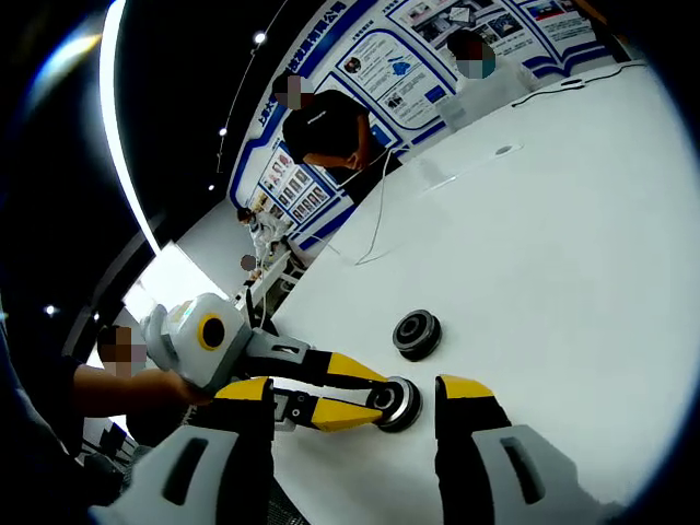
The real-world width of the small metal wheel at (417, 333) is close to 4.1 cm.
